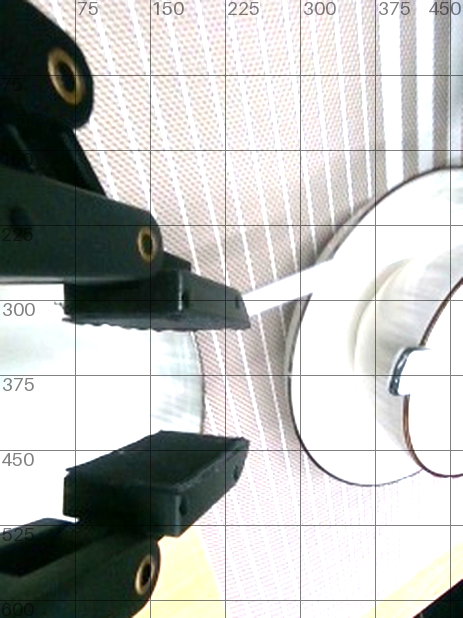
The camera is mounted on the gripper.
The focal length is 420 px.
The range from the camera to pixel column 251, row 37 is 18 cm.
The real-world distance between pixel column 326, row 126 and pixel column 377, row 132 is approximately 3 cm.
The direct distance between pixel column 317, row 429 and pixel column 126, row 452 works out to 16 cm.
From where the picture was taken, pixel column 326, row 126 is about 20 cm away.
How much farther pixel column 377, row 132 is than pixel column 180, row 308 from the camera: 14 cm.
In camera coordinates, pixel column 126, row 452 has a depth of 9 cm.
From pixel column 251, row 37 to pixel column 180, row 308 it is 15 cm.
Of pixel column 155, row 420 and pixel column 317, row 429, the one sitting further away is pixel column 317, row 429.
